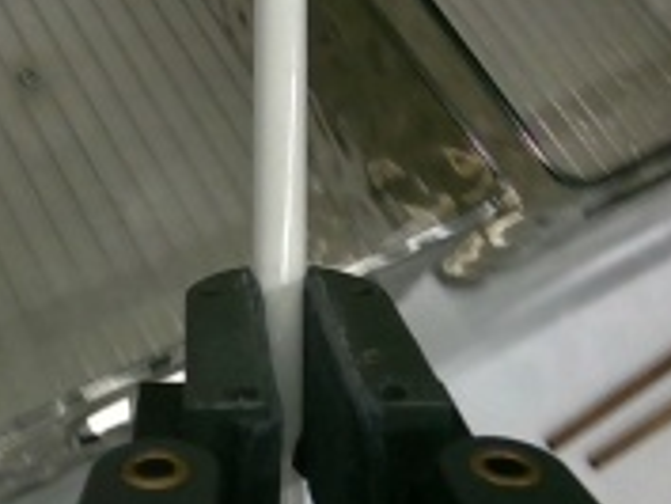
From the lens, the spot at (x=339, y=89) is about 25.6 centimetres away.
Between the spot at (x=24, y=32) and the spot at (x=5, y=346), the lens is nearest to the spot at (x=5, y=346).
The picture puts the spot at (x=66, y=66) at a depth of 27.9 centimetres.
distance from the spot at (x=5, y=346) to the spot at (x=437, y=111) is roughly 14.1 centimetres
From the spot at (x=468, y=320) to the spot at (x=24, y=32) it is 18.3 centimetres.
